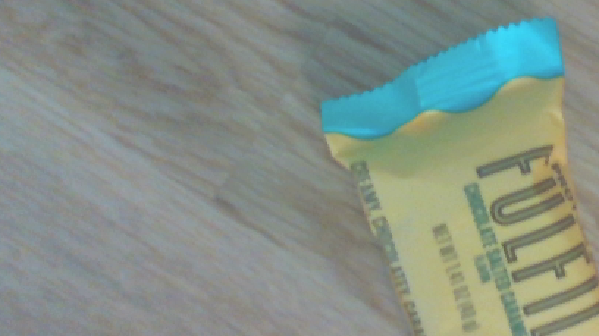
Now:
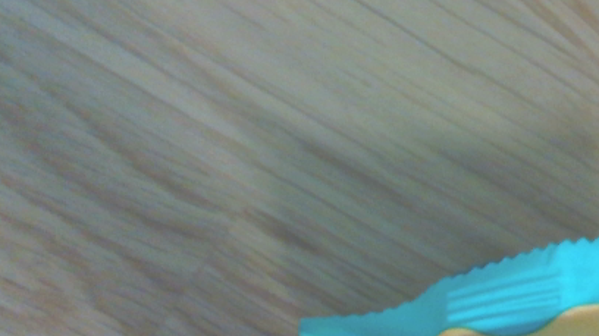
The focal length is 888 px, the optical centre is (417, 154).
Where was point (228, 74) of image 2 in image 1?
out of view
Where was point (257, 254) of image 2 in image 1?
[345, 51]
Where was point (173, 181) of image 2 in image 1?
[287, 0]
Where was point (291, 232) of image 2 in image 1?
[367, 36]
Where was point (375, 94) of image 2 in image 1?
out of view
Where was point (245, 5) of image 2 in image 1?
out of view
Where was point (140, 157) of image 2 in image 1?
out of view
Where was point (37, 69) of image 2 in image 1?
out of view
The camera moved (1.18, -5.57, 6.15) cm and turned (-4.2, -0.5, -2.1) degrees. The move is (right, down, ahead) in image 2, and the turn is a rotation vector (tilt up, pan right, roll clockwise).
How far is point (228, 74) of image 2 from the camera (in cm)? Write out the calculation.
Same point in image 1: out of view, so can't triangulate
Depth ~ 14.1 cm
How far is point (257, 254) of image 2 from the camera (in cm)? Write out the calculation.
Same point in image 1: (345, 51)
Lens distortion: small
With the camera's turn undone = (345, 51) rotated by (4.2, 0.5, 2.1) degrees = (357, -18)
Disparity in y = -18 - 254 = -272 px
Pixels from centre = -18 - 154 = -172 px
Depth = (focal length * move down - pixels from centre * move ahead) / disparity = (888 * (-5.57) - (-172) * 6.15) / (-272) = (-4946.16 - (-1057.8)) / (-272) = -3888.36 / (-272) = 14.3 cm
